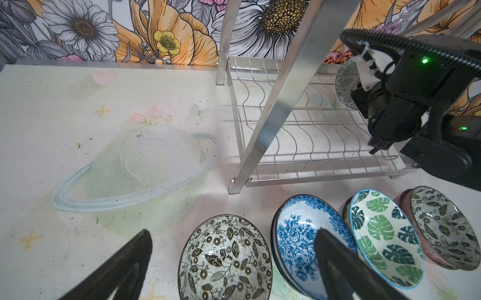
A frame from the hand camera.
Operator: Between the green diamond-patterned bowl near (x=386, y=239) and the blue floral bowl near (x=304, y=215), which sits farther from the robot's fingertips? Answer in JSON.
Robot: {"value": "green diamond-patterned bowl"}
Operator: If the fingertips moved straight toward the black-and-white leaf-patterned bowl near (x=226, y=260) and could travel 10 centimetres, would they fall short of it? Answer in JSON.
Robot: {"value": true}
